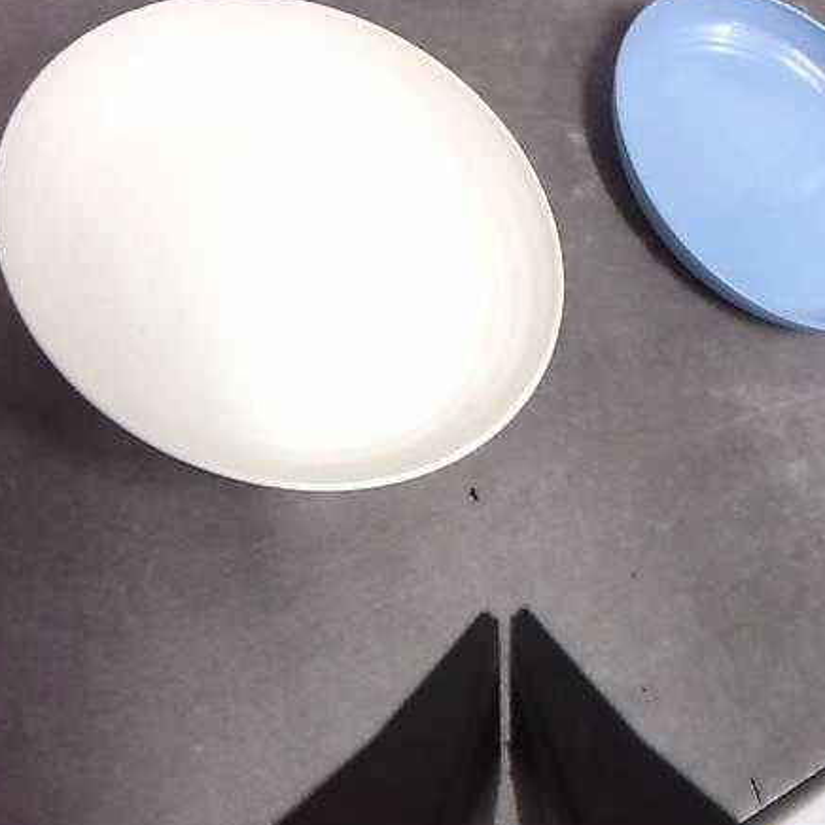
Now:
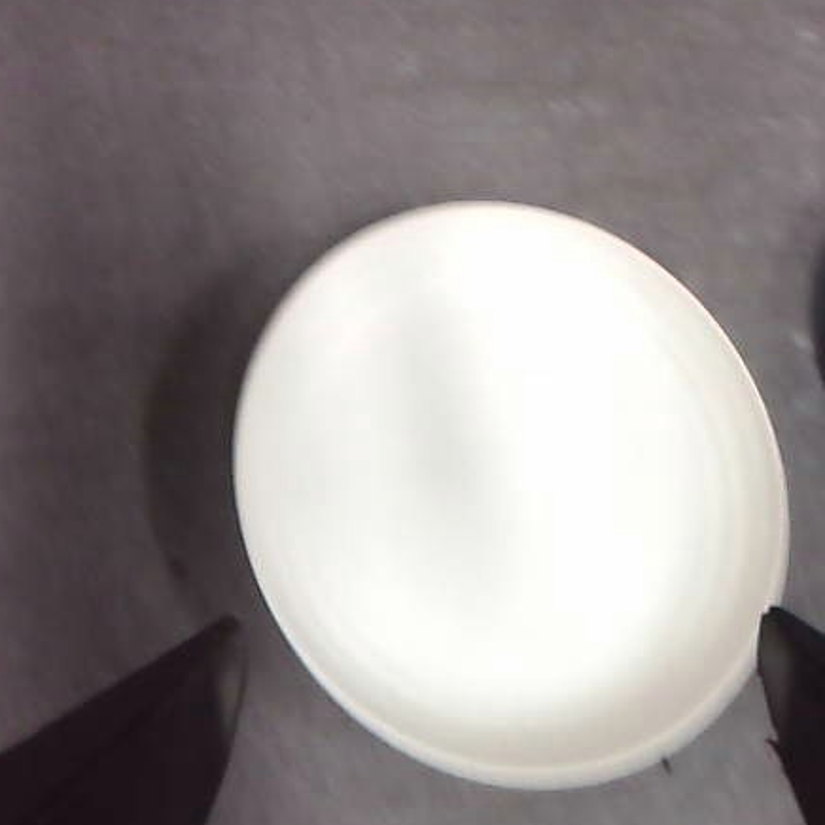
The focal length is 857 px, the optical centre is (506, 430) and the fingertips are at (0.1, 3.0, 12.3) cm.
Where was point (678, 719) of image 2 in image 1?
[476, 439]
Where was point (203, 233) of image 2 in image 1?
out of view
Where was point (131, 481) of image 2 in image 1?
out of view
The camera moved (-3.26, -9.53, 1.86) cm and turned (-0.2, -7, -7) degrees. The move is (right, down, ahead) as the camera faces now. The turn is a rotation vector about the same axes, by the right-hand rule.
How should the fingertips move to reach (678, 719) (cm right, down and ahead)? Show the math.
Same point in image 1: (476, 439)
Lens distortion: small
With the camera's turn undone = (476, 439) rotated by (0.2, 7, 7) degrees = (580, 439)
Parallax in y = 439 - 719 = -280 px
Pixels from centre = 439 - 430 = 9 px
Depth = (focal length * move down - pixels from centre * move ahead) / parallax = (857 * (-9.53) - 9 * 1.86) / (-280) = (-8167.21 - 16.74) / (-280) = -8183.95 / (-280) = 29.2 cm
Right of the camera = (x - centre x) * depth / focal length = (678 - 506) * 29.2 / 857 = 5.9 cm
Down from the camera = (y - centre y) * depth / focal length = (719 - 430) * 29.2 / 857 = 9.8 cm
From the fingertips = (right, down, depth) - fingertips = (5.9, 9.8, 29.2) - (0.1, 3.0, 12.3) = (5.8, 6.8, 16.9) cm
If I closed now, would that point be between the fingertips? no
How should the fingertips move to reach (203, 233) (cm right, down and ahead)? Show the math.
Same point in image 1: out of view, so can't triangulate
Depth: about 31.9 cm
Right of the camera = (x - centre x) * depth / focal length = (203 - 506) * 31.9 / 857 = -11.3 cm
Down from the camera = (y - centre y) * depth / focal length = (233 - 430) * 31.9 / 857 = -7.3 cm
From the fingertips = (right, down, depth) - fingertips = (-11.3, -7.3, 31.9) - (0.1, 3.0, 12.3) = (-11.4, -10.3, 19.6) cm
If I closed now, would that point be between the fingertips? no
